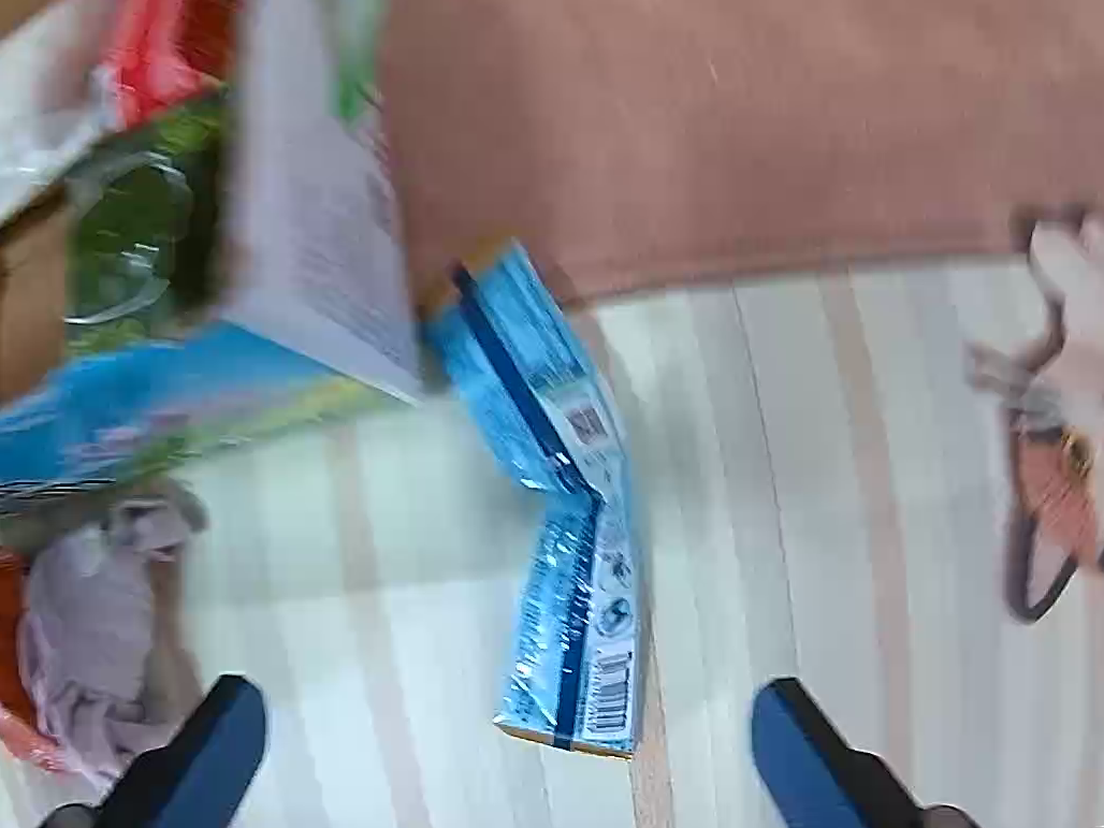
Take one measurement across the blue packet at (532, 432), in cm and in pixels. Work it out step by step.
Physical span: about 15.3 cm
Endpoints: (501, 254), (589, 749)
Span in pixels = sqrt((589 - 501)^2 + (749 - 254)^2) = 503 px
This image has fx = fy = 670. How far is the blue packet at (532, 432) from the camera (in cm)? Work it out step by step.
Distance = focal length * physical span / span in pixels = 670 * 15.3 / 503 = 20.4 cm
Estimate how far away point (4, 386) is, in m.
0.232
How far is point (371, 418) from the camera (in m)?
0.208
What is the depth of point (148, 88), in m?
0.184
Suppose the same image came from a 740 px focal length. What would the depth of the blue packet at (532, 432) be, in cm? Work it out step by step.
Distance = focal length * physical span / span in pixels = 740 * 15.3 / 503 = 22.5 cm
